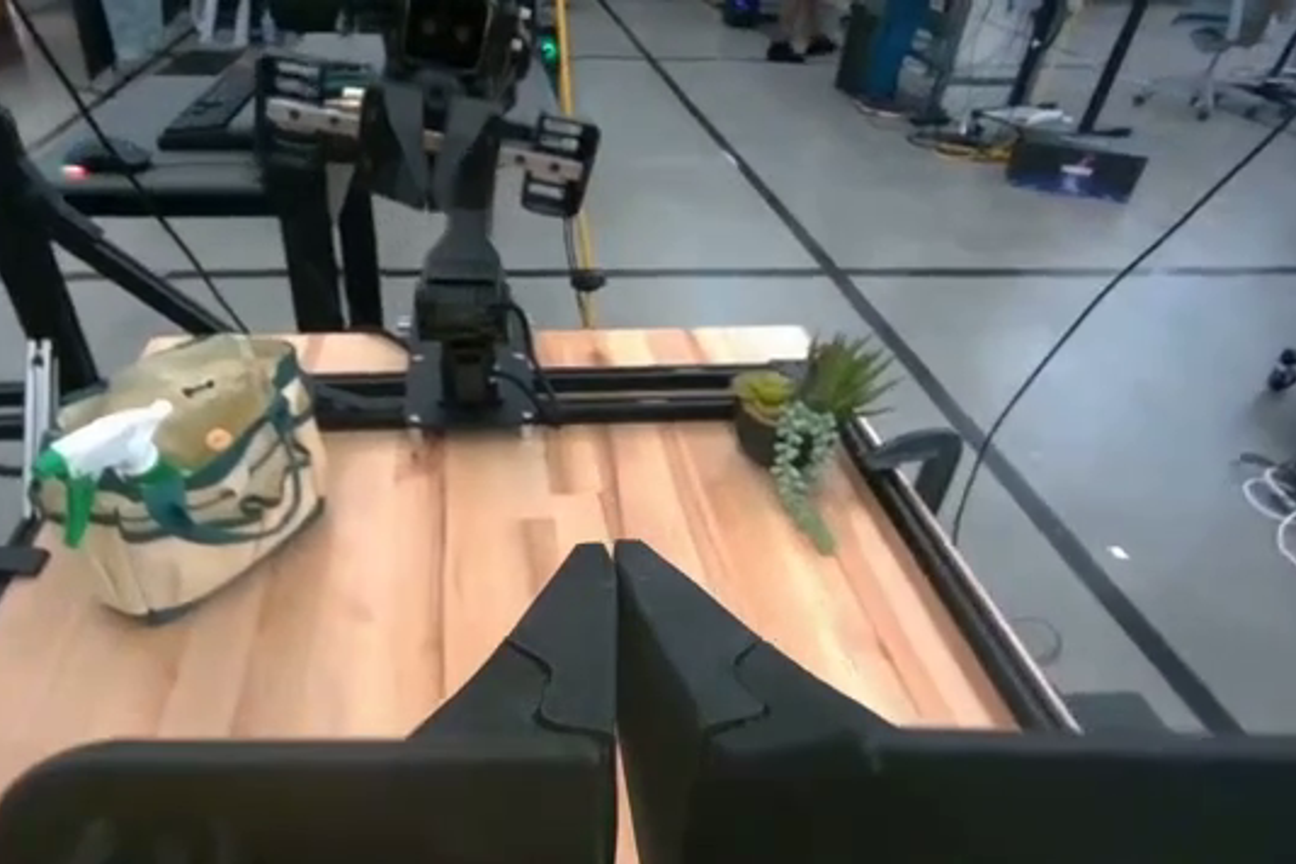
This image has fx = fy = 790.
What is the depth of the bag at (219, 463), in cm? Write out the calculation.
Physical span ≈ 17.0 cm
Endpoints: (91, 513), (315, 427)
Apparent span = √((315 − 91)² + (513 − 427)²) = 240 px
Depth = focal length × physical span / apparent span = 790 × 17.0 / 240 = 56.0 cm
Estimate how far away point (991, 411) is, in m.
2.37
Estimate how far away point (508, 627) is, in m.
0.59
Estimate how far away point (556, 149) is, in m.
0.46
